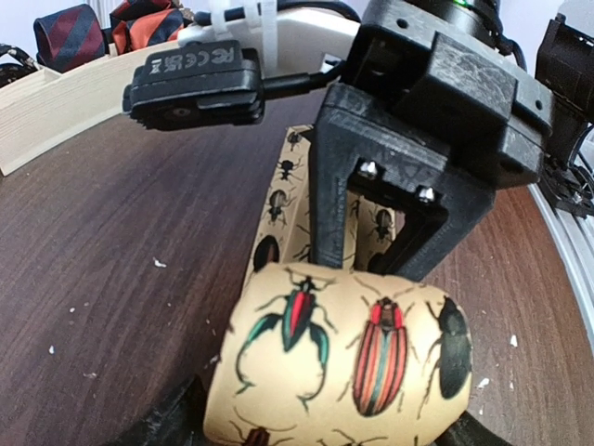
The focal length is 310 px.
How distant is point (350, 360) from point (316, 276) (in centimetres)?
2.2

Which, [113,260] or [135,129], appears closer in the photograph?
[113,260]

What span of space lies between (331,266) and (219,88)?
0.229 ft

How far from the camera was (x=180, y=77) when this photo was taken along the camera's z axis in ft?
0.304

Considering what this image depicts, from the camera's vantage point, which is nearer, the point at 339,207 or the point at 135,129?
the point at 339,207

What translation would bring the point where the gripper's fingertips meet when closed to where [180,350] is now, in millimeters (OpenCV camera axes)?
(-50, -6, 18)

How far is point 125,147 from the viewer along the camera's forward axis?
0.675ft

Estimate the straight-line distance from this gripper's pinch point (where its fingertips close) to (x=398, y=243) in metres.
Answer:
0.065

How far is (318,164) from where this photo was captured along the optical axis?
0.305ft

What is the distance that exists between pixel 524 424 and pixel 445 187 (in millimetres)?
113

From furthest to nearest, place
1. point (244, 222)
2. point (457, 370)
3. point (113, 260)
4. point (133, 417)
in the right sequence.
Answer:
point (244, 222)
point (113, 260)
point (133, 417)
point (457, 370)

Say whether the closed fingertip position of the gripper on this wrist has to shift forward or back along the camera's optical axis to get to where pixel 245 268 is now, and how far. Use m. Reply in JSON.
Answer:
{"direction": "forward", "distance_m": 0.051}

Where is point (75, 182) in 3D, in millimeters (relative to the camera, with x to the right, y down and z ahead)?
(-157, -34, 173)

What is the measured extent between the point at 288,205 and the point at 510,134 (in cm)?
11.9

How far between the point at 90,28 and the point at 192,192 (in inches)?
9.97

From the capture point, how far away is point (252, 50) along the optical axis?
0.329 ft

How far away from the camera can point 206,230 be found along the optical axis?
0.157 meters

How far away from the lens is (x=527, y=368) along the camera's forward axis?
117mm

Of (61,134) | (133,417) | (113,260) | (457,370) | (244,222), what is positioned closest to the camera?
(457,370)

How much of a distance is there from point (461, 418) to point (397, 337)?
0.102 ft

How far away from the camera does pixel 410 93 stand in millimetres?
74

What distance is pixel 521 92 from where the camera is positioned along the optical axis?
0.066 meters

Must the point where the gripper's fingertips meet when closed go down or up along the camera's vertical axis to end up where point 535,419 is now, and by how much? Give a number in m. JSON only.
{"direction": "down", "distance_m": 0.032}

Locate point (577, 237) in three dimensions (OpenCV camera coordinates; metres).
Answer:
(0.230, 0.004, 0.195)

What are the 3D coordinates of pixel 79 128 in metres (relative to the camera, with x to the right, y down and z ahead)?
(-0.199, -0.091, 0.216)

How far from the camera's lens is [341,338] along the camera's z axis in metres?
0.062
